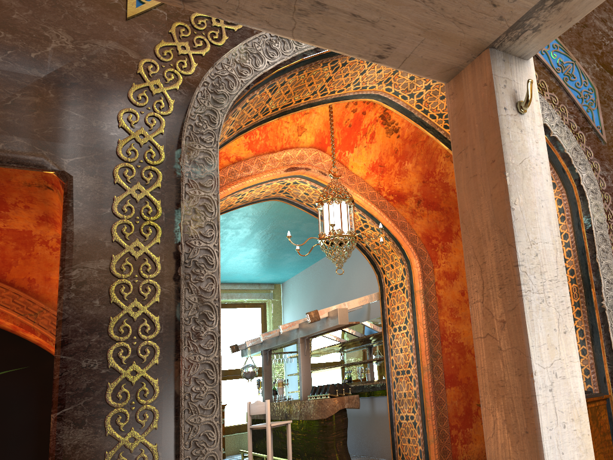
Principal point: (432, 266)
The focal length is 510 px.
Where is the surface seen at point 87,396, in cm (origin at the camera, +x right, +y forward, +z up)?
(-174, 261, -66)

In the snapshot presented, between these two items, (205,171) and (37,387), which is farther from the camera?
(37,387)

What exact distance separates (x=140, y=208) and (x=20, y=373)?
412cm

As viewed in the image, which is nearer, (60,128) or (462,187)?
(462,187)

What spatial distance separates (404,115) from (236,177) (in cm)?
243

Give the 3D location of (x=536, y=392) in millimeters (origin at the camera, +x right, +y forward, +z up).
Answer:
(316, 1471, -362)

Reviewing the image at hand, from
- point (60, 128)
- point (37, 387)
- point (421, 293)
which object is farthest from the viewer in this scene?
point (421, 293)

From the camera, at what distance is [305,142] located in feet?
23.1

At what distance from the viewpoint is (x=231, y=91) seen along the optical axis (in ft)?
10.8

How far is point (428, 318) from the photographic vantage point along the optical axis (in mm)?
7796

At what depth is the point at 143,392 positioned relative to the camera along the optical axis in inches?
108

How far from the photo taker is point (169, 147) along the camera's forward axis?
3112 mm

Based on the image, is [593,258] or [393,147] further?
[393,147]

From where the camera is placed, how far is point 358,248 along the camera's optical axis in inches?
341

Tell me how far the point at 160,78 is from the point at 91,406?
1967 mm

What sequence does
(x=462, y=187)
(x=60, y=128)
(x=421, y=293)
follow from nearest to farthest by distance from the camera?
(x=462, y=187) < (x=60, y=128) < (x=421, y=293)

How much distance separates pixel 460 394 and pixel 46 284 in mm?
5429

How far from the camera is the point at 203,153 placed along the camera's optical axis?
313 centimetres

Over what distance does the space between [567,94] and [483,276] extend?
181 inches

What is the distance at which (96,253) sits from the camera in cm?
277

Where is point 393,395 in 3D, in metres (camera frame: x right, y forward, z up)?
(-0.55, 8.23, -2.07)

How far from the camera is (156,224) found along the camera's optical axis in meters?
2.96

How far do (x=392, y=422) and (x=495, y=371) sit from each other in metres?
7.00
